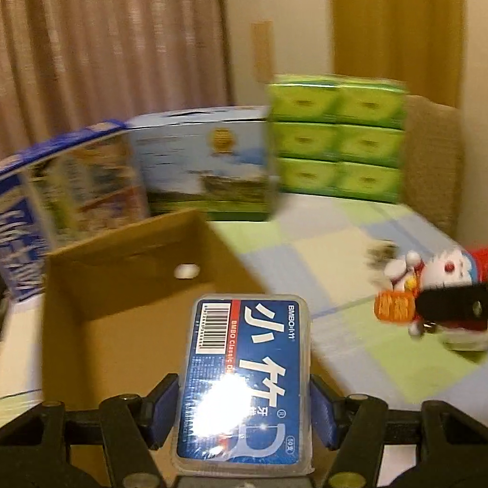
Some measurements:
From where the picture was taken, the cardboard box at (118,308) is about 49.0 centimeters away.
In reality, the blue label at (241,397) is 4.6 centimeters wide.
